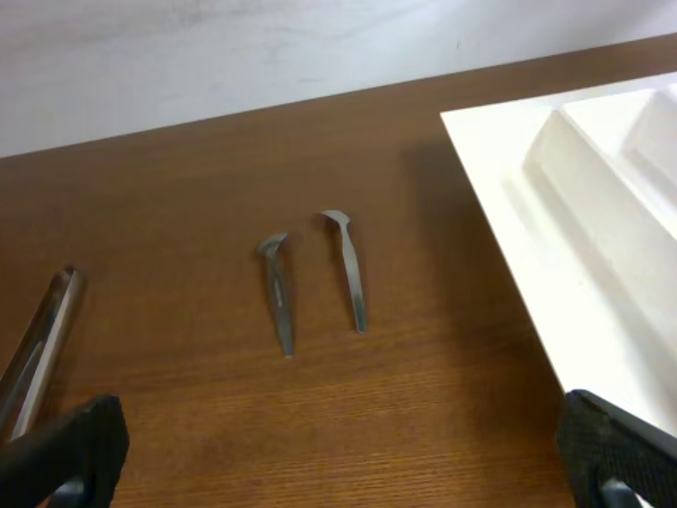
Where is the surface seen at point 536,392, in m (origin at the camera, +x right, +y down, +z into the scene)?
(0.107, 0.075, 0.244)

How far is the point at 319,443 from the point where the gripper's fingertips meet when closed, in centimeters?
16.5

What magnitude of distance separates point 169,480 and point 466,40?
55.1 centimetres

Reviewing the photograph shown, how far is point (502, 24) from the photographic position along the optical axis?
545 millimetres

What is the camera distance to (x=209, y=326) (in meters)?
0.32

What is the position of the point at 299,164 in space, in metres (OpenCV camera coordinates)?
(-0.039, -0.092, 0.471)

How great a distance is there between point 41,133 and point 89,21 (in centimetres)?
17.2

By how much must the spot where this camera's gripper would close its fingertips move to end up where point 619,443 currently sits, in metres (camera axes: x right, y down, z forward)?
(0.046, -0.003, -0.021)

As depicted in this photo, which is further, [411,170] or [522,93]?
[522,93]

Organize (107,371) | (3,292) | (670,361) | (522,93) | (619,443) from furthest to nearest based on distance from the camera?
(522,93) > (3,292) > (107,371) > (670,361) > (619,443)

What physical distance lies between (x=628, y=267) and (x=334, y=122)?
34.8cm

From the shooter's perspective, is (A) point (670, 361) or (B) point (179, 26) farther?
(B) point (179, 26)

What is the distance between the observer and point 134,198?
1.573ft

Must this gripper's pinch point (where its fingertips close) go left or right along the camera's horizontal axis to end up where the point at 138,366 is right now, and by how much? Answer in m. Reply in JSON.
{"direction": "left", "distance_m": 0.134}

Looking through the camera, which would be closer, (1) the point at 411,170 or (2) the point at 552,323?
(2) the point at 552,323

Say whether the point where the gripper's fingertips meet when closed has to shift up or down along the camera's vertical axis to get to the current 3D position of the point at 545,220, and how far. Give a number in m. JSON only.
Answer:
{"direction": "up", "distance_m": 0.059}

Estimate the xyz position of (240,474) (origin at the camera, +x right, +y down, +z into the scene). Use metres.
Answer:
(-0.051, 0.116, 0.240)

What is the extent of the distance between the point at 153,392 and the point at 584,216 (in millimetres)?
321

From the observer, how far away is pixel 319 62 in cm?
56.7

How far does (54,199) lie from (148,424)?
35.0 cm

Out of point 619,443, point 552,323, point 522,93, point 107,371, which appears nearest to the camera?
point 619,443

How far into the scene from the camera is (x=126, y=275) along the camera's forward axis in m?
0.38

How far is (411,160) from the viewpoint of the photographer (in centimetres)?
44.1

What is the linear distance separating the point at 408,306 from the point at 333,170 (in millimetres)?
195

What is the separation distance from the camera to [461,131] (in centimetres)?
37.8

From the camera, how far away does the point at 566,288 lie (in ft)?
0.96

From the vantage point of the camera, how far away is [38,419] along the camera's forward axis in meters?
0.29
